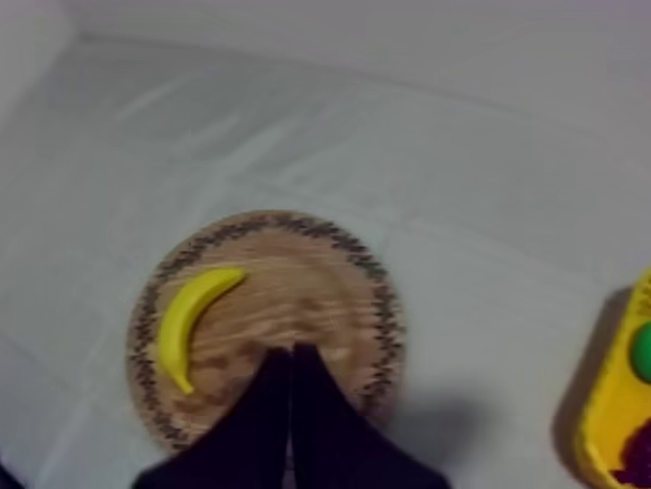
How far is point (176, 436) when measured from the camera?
483 mm

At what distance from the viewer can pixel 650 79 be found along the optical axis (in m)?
0.472

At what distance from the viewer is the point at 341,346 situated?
507 mm

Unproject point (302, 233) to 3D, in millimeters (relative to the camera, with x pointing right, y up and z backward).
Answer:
(-26, 12, -567)

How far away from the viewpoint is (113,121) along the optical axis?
2.349 ft

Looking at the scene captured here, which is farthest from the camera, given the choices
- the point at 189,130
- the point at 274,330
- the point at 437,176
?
the point at 189,130

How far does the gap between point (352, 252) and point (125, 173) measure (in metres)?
0.347

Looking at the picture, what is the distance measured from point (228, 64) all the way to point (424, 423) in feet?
1.887

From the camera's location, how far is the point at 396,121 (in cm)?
63.1

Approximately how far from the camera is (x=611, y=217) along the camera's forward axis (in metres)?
0.526

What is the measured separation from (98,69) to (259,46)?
1.020ft

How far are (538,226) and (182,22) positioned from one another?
0.610 m

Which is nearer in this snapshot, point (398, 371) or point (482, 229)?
point (398, 371)

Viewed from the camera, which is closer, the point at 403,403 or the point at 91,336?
the point at 403,403

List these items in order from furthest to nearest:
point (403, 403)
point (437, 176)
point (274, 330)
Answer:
point (437, 176) → point (274, 330) → point (403, 403)

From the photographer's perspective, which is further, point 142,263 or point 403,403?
point 142,263

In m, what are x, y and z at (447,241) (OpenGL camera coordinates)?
(0.134, 0.004, -0.545)

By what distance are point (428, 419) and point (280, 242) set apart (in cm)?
25.2

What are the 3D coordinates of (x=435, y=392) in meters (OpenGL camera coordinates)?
(0.109, -0.145, -0.475)

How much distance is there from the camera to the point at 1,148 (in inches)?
29.63

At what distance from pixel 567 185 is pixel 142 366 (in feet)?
1.754

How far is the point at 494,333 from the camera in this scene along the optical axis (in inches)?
19.33

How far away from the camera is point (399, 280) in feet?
1.749
